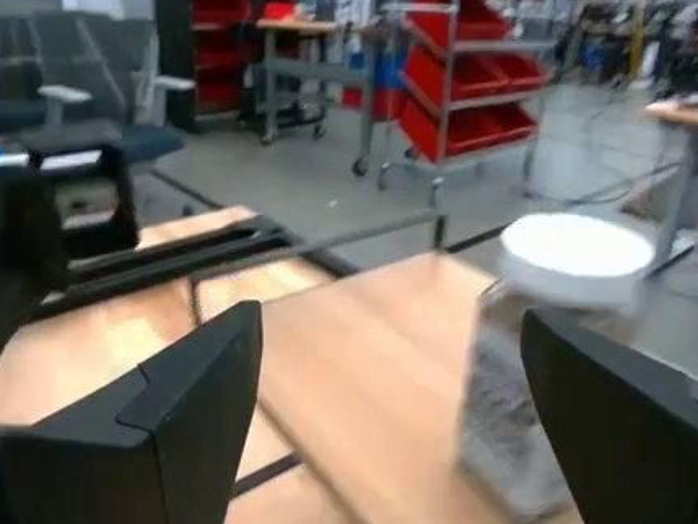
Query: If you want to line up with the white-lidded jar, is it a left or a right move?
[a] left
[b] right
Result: [b]
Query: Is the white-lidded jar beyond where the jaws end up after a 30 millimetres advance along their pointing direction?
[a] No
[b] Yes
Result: [b]
